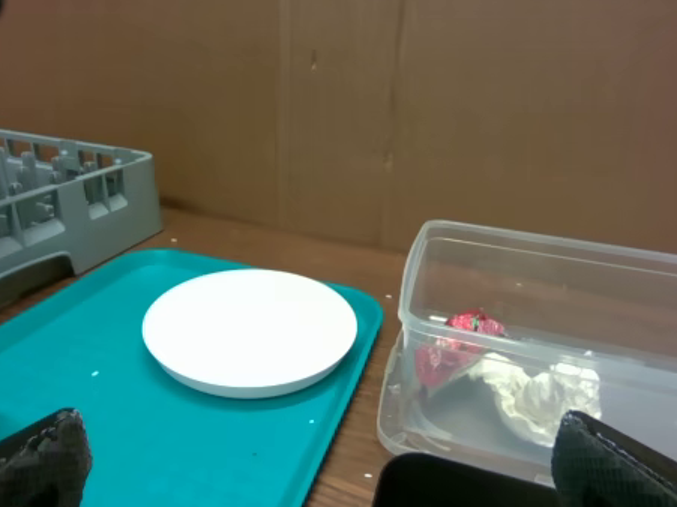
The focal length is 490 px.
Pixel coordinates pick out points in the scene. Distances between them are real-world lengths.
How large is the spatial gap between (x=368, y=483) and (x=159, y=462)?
0.134m

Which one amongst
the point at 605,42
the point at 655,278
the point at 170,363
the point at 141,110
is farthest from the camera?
the point at 141,110

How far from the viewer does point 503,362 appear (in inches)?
11.56

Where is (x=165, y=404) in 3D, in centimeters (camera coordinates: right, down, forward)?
(-12.8, 11.2, 35.3)

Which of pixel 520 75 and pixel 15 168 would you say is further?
pixel 15 168

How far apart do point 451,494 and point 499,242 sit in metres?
0.227

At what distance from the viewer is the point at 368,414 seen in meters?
0.364

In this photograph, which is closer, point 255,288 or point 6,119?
point 255,288

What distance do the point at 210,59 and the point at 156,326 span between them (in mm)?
376

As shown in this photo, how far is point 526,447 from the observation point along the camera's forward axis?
31.3 cm

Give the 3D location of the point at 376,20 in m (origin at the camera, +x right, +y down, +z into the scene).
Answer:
(0.041, -0.260, 0.545)

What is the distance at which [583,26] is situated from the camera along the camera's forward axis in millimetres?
489

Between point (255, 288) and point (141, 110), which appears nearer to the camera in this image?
point (255, 288)

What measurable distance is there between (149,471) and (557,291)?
0.357m

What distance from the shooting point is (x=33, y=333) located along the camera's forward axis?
1.370 feet

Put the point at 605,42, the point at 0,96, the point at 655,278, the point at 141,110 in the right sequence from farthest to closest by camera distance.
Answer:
the point at 0,96
the point at 141,110
the point at 605,42
the point at 655,278

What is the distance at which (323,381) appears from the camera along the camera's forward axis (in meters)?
0.388

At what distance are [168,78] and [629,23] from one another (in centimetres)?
54.1

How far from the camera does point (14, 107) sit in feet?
2.540

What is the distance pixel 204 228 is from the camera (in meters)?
0.671

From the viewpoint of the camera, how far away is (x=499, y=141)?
1.821 feet

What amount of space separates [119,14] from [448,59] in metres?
0.443

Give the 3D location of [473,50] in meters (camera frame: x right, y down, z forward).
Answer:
(0.144, -0.218, 0.527)
